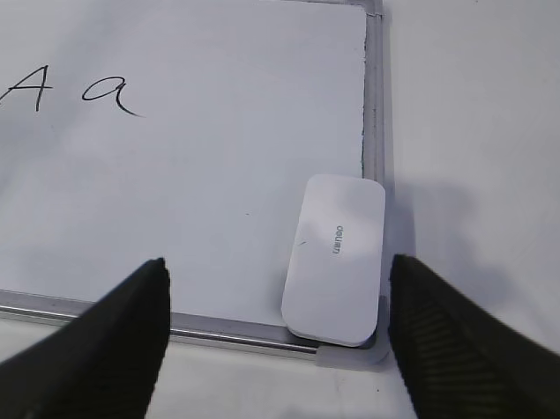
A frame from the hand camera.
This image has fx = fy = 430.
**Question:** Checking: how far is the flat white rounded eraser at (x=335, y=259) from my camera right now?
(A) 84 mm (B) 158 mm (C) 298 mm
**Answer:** (C) 298 mm

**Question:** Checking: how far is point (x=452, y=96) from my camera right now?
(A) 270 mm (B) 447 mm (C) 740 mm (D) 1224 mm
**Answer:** (B) 447 mm

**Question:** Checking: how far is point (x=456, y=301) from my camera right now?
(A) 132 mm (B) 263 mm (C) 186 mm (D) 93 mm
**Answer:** (D) 93 mm

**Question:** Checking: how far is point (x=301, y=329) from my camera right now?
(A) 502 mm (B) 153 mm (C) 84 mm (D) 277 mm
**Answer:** (D) 277 mm

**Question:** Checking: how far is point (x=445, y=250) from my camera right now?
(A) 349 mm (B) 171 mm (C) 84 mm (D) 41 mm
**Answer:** (A) 349 mm

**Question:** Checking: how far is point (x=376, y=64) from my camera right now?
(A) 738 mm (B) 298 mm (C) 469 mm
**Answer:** (C) 469 mm

